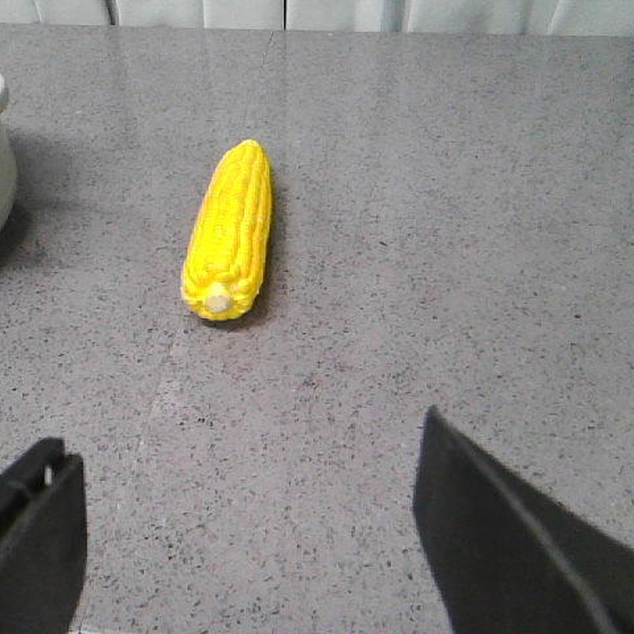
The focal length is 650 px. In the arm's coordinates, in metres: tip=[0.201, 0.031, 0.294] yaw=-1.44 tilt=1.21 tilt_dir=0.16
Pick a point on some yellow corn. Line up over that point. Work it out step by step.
Yellow corn: at (227, 250)
Going straight down, the gripper lands: below the image
Offset right in the image ≈ -0.017 m
Offset up in the image ≈ 0.235 m
Image right, in the arm's axes = (cos(yaw), sin(yaw)) = (cos(-1.44), sin(-1.44)) = (0.130, -0.991)
Image up, in the arm's axes = (-sin(yaw), cos(yaw)) = (0.991, 0.130)
Move = offset right × image right + offset up × image up = -0.017 × (0.130, -0.991) + 0.235 × (0.991, 0.130) = (0.231, 0.047) m
Target = tip + move = (0.201, 0.031) + (0.231, 0.047) = (0.432, 0.078) m
Length of the move = √(0.231² + 0.047²) = 0.236 m
Lined up before moving (within 0.02 m)? 0.236 ≥ 0.02, so no
